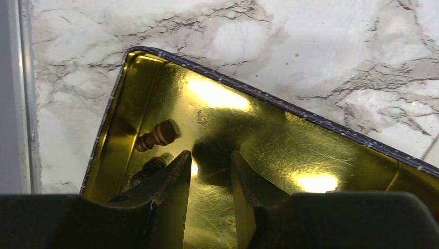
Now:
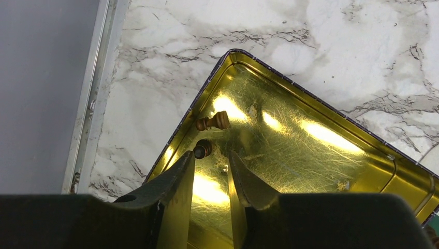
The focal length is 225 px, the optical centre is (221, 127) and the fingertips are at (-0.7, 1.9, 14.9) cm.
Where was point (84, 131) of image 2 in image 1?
[34, 165]
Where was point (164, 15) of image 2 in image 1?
[75, 16]
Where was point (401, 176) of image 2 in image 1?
[405, 174]
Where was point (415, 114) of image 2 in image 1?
[416, 86]
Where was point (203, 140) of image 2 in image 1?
[150, 161]
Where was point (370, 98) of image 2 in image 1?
[351, 74]
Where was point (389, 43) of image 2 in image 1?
out of view
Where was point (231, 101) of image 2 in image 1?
[173, 110]
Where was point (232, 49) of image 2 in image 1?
[132, 48]
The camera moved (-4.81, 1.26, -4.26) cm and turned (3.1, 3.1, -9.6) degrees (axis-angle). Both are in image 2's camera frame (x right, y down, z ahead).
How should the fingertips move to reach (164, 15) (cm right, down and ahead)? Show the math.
Same point in image 1: (75, 16)
Lens distortion: small
Without the rotation = (75, 16) rotated by (-3.1, -3.1, 9.6) degrees = (82, 4)
Parallax in x = 82 - 164 = -82 px
Pixels from centre = 82 - 221 = -139 px
Depth = (focal length * move right - pixels from centre * move ahead) / parallax = (225 * (-4.81) - (-139) * (-4.26)) / (-82) = (-1082.25 - 592.14) / (-82) = -1674.39 / (-82) = 20.4 cm
Right of the camera = (x - centre x) * depth / focal length = (164 - 221) * 20.4 / 225 = -5.2 cm
Down from the camera = (y - centre y) * depth / focal length = (15 - 127) * 20.4 / 225 = -10.2 cm
From the fingertips = (right, down, depth) - fingertips = (-5.2, -10.2, 20.4) - (-0.7, 1.9, 14.9) = (-4.5, -12.1, 5.5) cm
Is that point where the fingertips would close? no
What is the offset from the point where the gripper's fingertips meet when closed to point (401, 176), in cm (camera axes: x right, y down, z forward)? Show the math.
Same point in image 1: (405, 174)
Lens distortion: small
Without the rotation = (405, 174) rotated by (-3.1, -3.1, 9.6) degrees = (377, 213)
Parallax in y = 213 - 176 = 37 px
Pixels from centre = 213 - 127 = 86 px
Depth = (focal length * move down - pixels from centre * move ahead) / parallax = (225 * 1.26 - 86 * (-4.26)) / 37 = (283.5 - (-366.36)) / 37 = 649.86 / 37 = 17.6 cm
Right of the camera: about 14.3 cm
Down from the camera: about 3.9 cm
From the fingertips = (right, down, depth) - fingertips = (14.3, 3.9, 17.6) - (-0.7, 1.9, 14.9) = (15.0, 2.0, 2.7) cm
Is that point where the fingertips would close? no
